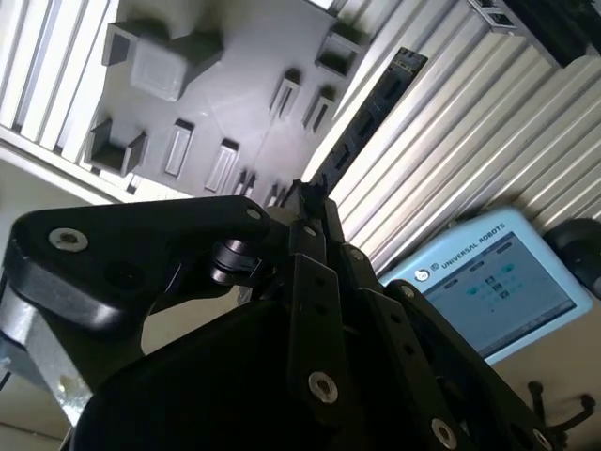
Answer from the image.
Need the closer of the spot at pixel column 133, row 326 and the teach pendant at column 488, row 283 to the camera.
The spot at pixel column 133, row 326

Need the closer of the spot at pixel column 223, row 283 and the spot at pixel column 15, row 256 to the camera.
The spot at pixel column 15, row 256

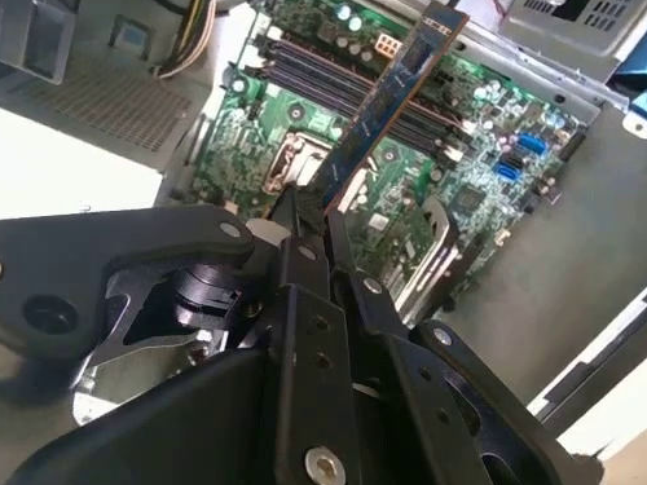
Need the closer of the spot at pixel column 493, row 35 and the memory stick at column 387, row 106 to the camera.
The memory stick at column 387, row 106

